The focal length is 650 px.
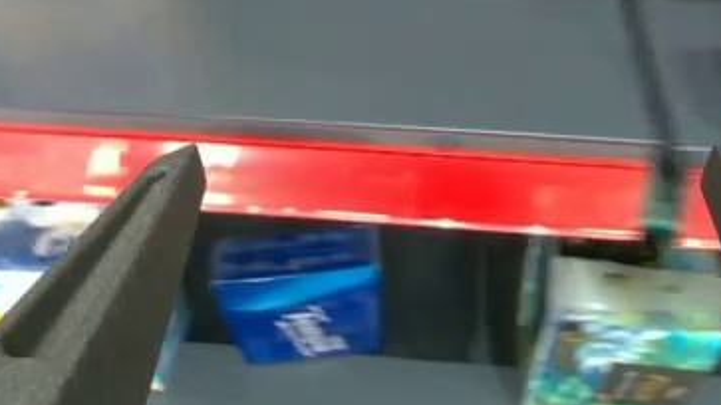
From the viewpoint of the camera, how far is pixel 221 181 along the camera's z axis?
0.32 metres

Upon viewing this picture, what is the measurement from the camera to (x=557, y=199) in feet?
0.99

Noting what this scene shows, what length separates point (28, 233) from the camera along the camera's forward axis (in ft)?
1.85

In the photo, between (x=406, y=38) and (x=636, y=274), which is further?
(x=636, y=274)

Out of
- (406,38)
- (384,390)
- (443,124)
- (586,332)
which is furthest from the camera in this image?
(384,390)

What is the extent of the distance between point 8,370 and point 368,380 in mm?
625

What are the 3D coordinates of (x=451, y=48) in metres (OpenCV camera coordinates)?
(0.050, -0.084, 0.352)

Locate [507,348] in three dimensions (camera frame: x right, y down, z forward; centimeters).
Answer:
(15.8, 15.6, 69.2)

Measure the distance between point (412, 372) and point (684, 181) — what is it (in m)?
0.44

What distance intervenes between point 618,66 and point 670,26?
5.2 cm

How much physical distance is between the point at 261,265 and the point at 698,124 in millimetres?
392

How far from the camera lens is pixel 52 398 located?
0.249ft

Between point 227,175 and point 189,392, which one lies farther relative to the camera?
point 189,392

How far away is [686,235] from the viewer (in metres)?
0.30

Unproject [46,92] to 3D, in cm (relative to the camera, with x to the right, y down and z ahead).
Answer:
(-16.1, -5.7, 34.6)

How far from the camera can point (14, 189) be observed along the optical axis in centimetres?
34.3

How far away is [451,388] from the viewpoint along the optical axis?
0.67 metres

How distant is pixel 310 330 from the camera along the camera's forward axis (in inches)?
25.65

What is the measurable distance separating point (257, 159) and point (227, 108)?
1.32 inches

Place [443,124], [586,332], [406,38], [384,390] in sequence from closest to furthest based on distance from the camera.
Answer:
[443,124]
[406,38]
[586,332]
[384,390]

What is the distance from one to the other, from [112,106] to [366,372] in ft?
1.44

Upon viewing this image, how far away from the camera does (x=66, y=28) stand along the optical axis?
38.3 centimetres

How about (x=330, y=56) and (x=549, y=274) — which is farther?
(x=549, y=274)
